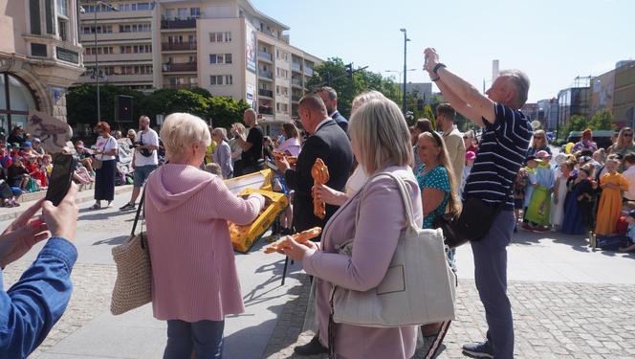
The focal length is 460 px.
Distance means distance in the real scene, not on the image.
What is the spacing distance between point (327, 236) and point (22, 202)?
11.8 meters

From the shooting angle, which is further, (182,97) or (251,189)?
(182,97)

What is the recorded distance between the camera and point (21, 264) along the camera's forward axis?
597 centimetres

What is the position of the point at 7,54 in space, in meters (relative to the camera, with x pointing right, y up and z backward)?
(-13.21, 5.33, -19.58)

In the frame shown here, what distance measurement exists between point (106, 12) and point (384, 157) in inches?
3098

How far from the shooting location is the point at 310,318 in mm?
3334

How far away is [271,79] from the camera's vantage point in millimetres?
75188

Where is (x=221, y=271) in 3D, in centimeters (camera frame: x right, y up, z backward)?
(-54, -52, -258)

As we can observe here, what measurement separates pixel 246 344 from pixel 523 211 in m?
7.67

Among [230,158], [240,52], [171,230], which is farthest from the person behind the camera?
[240,52]

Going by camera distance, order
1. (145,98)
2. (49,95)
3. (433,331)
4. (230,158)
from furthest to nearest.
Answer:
(145,98), (49,95), (230,158), (433,331)

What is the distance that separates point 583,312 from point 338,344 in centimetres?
367

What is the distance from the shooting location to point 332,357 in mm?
2061

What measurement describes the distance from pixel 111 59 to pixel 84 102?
64.2 ft

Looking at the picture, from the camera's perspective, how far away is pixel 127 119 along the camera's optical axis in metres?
17.8

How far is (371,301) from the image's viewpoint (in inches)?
71.6

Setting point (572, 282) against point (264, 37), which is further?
point (264, 37)

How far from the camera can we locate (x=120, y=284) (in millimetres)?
2623

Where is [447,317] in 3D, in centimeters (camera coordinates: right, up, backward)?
(51, -54, -181)

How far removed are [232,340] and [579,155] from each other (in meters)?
10.1

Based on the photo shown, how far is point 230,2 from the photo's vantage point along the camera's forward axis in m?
66.3

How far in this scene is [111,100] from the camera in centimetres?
5119
